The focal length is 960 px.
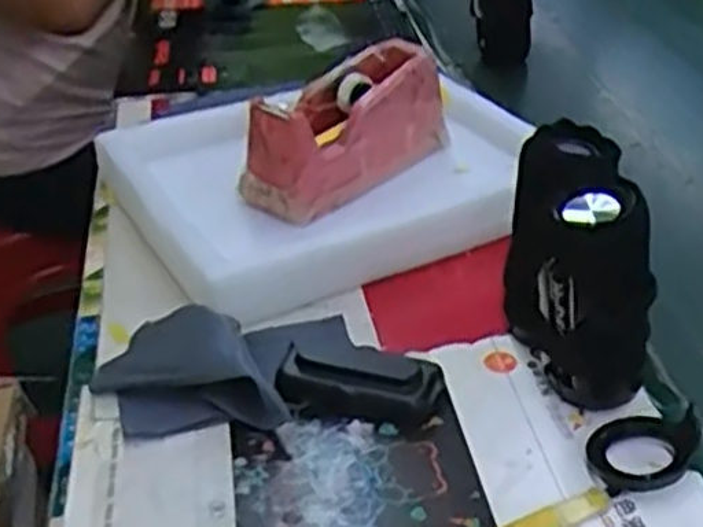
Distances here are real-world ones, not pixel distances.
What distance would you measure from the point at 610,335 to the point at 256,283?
0.27 meters

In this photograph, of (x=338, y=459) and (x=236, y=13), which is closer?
(x=338, y=459)

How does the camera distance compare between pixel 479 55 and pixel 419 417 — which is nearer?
pixel 419 417

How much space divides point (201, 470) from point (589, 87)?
2.887ft

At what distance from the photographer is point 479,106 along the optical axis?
38.09 inches

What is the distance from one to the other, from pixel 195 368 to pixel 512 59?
28.08 inches

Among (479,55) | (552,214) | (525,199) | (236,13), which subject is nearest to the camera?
(552,214)

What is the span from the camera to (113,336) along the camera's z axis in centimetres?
70.9

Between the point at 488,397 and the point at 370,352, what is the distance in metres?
0.09

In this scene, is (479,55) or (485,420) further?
(479,55)

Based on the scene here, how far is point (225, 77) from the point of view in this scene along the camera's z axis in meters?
1.16

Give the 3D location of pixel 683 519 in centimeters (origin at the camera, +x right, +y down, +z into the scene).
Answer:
(18.6, 14.4, 53.1)

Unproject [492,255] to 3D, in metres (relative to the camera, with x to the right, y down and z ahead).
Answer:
(0.115, -0.006, 0.781)

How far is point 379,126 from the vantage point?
0.83 m

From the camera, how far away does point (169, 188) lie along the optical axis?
3.004 feet

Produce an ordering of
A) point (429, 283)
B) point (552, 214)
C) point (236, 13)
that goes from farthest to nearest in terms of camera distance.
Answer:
point (236, 13), point (429, 283), point (552, 214)

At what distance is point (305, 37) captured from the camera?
1.24 metres

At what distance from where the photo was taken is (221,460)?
0.59 m

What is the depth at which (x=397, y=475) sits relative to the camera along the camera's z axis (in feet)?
1.90

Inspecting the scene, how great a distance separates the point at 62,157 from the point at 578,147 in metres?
1.02

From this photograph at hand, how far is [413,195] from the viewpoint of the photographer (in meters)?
0.87

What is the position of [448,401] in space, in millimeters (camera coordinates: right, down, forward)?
(63, 90, 625)

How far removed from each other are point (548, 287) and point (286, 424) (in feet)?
0.62
